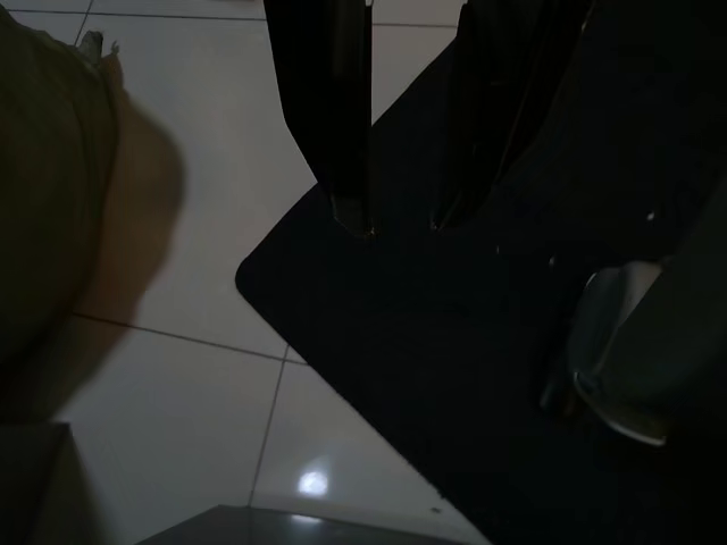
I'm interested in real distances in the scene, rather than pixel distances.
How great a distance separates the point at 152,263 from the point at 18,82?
256mm

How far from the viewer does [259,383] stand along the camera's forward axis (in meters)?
0.582

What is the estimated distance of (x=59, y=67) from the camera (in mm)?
541

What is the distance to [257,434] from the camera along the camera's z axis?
569 millimetres

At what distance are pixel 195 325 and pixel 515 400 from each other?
1.383 ft

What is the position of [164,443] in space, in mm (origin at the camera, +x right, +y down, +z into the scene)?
(-257, 210, 576)

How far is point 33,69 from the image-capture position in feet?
1.594

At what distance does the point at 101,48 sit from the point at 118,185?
25.1 cm

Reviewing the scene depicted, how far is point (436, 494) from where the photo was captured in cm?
53.0

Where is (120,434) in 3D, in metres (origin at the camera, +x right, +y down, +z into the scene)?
(-0.318, 0.202, 0.584)

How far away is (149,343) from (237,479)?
0.710 ft

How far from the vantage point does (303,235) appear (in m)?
0.615

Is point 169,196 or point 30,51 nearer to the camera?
point 30,51

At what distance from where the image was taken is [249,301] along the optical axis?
604mm

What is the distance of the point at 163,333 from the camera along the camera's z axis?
60.9 cm

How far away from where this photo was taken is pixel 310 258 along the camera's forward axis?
1.996 feet

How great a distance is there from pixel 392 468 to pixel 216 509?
0.206 m

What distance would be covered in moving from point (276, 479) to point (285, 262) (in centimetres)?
27.6

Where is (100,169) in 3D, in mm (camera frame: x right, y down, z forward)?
(-370, -155, 627)
